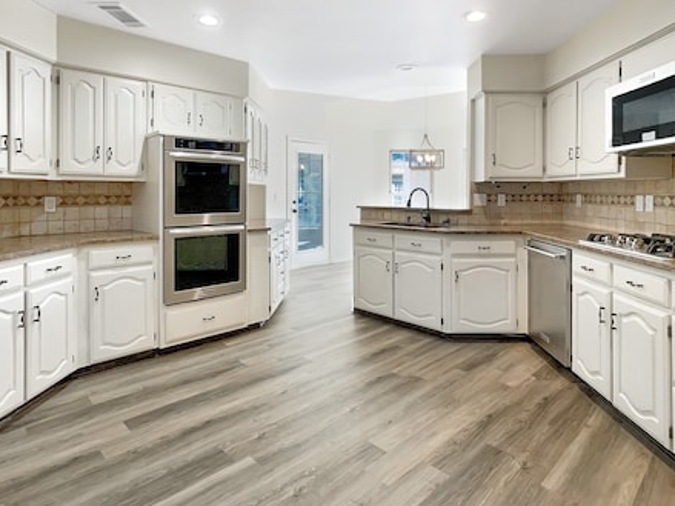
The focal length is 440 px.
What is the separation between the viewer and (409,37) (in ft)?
11.1

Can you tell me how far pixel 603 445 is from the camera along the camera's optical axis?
2.20 metres

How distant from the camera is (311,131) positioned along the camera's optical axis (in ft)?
21.2

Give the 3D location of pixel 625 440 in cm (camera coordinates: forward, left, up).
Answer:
(223, -142, -91)

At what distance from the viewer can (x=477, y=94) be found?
387 centimetres

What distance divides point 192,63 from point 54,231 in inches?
67.7

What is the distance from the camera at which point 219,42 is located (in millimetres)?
3474

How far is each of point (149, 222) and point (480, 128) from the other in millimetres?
2916

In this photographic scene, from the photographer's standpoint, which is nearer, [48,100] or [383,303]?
[48,100]

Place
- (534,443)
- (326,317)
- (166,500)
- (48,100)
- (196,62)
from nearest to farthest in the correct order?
(166,500) → (534,443) → (48,100) → (196,62) → (326,317)

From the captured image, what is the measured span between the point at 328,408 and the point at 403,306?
1535 mm

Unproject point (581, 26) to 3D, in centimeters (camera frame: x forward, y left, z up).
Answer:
(303, -180, 167)

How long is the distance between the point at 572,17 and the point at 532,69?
79 cm

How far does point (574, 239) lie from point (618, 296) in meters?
0.68

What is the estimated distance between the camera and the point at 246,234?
147 inches

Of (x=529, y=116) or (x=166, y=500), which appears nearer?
(x=166, y=500)

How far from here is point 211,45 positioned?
3.54 m

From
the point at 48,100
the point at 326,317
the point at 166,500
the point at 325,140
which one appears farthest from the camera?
the point at 325,140

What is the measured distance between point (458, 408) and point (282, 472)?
1076 millimetres

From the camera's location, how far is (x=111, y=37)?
125 inches

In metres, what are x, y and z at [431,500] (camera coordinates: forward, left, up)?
(1.85, -0.38, -0.97)

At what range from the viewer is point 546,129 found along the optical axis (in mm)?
3666

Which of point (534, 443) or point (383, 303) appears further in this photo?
point (383, 303)
